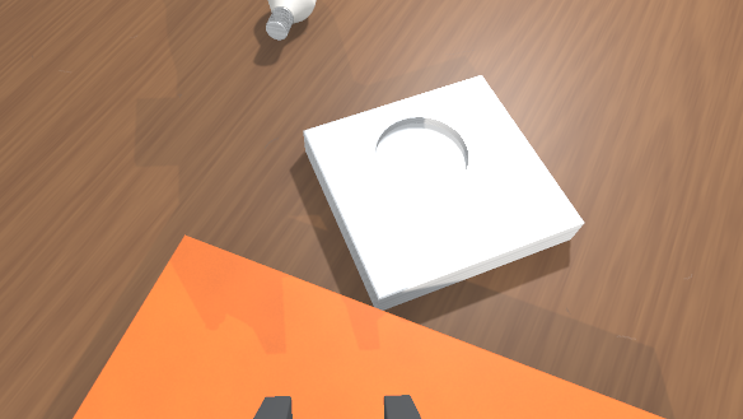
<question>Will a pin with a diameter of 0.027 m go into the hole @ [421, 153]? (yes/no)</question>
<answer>Yes</answer>
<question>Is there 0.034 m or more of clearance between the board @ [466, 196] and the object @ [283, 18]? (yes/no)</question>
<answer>Yes</answer>
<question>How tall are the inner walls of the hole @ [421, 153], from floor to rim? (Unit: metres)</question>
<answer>0.004</answer>
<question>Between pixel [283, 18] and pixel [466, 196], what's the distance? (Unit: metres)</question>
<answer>0.134</answer>
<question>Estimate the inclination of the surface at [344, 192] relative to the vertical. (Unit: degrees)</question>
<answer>90</answer>
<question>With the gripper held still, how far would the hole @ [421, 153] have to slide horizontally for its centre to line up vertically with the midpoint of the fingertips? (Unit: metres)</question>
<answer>0.126</answer>
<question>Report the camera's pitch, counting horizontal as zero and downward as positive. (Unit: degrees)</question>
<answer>60</answer>
